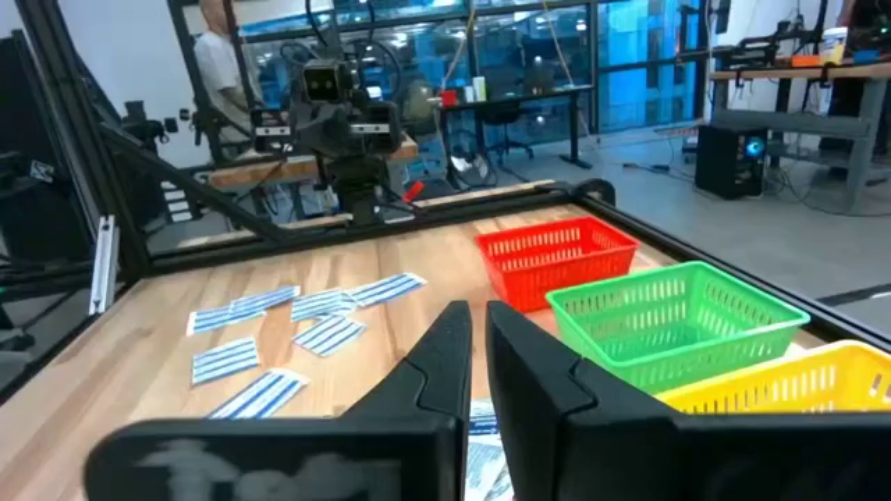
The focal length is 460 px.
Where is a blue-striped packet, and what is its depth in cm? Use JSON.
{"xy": [336, 329], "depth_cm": 49.2}
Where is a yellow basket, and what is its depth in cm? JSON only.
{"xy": [837, 377], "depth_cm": 28.4}
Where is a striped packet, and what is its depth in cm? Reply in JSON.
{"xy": [233, 356], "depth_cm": 46.3}
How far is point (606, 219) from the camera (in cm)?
69.9
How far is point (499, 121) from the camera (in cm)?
412.2
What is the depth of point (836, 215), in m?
2.685
